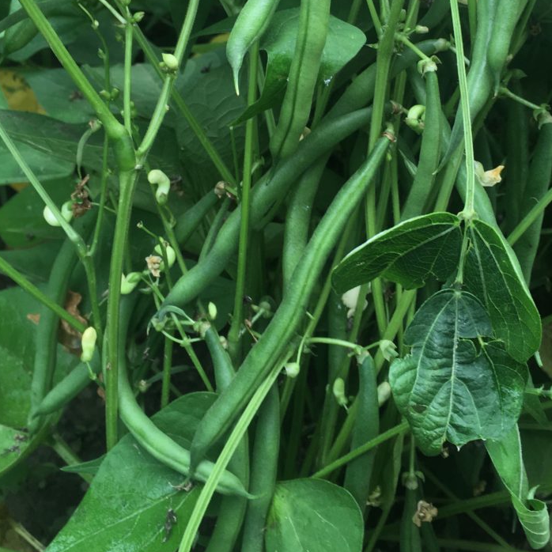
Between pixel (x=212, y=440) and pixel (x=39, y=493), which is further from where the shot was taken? pixel (x=39, y=493)
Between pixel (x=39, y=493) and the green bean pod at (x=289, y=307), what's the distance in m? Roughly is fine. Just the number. 0.23
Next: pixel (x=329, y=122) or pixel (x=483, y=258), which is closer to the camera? pixel (x=483, y=258)
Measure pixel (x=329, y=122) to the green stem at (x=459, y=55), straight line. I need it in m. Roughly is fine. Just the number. 0.07
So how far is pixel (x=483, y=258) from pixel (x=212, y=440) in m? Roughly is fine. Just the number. 0.10
